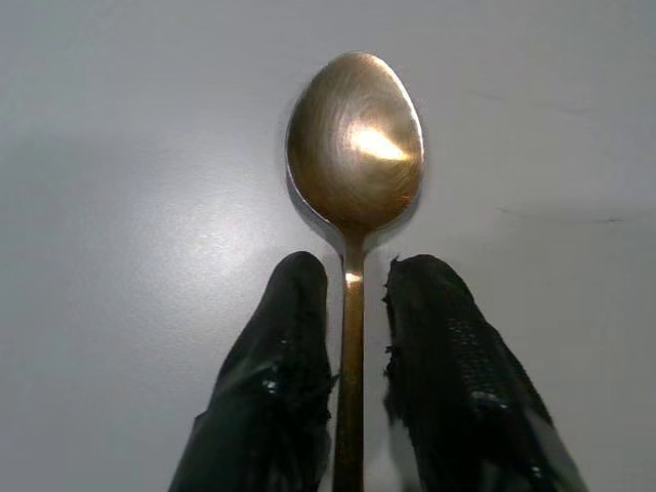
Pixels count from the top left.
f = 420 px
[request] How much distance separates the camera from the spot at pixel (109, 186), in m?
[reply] 0.115 m.
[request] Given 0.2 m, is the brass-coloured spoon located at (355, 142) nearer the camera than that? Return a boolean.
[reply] True
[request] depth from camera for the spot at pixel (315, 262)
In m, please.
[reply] About 0.094 m from the camera.
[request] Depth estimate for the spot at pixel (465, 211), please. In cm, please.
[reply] Around 11.9 cm.
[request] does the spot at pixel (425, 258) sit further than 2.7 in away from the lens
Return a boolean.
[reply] True
